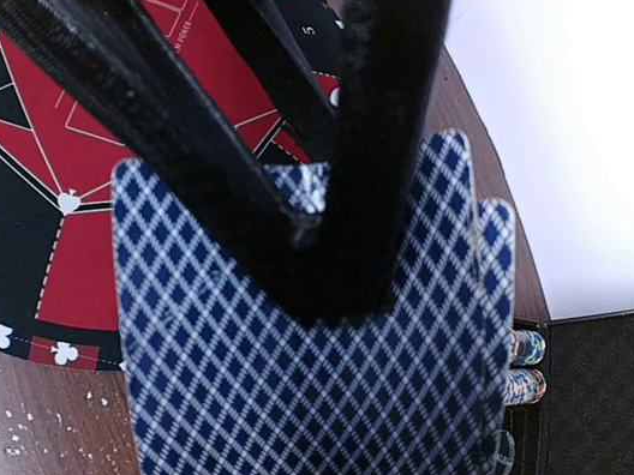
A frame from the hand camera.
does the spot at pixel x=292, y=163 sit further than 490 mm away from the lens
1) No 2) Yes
1
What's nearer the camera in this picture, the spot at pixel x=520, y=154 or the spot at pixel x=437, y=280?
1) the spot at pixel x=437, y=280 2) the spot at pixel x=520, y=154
1
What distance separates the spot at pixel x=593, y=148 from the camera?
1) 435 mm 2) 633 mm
1
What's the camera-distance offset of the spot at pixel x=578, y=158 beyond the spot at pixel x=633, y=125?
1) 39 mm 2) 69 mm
2
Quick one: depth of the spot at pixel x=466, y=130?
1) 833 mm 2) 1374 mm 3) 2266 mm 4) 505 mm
4
